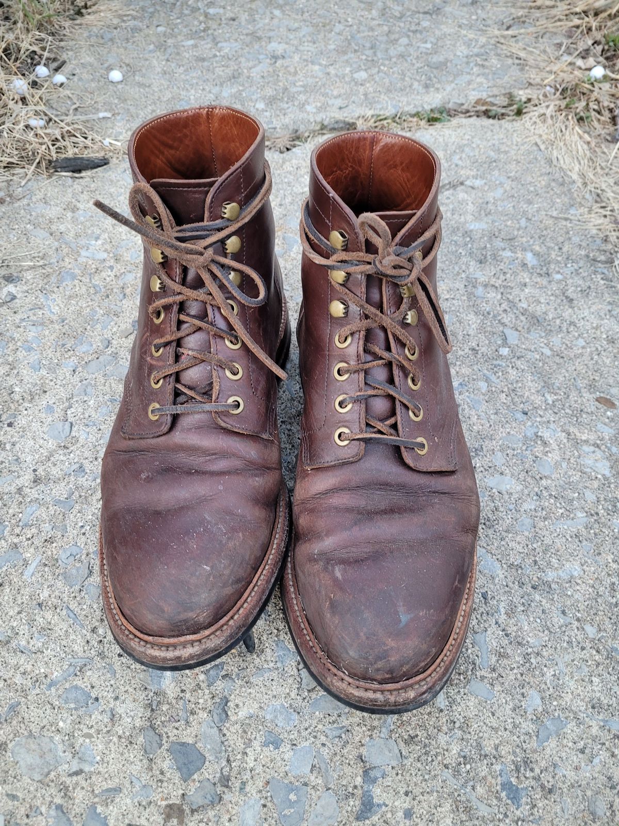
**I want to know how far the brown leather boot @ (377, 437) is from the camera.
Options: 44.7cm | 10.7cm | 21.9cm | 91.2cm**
44.7cm

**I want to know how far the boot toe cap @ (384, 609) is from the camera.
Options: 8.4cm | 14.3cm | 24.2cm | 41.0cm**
41.0cm

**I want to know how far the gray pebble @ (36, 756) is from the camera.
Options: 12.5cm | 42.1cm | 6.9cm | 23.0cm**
42.1cm

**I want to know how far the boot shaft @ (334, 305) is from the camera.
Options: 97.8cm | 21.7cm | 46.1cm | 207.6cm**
46.1cm

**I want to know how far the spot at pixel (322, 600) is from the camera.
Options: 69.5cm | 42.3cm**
42.3cm

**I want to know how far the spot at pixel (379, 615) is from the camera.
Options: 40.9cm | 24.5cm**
40.9cm

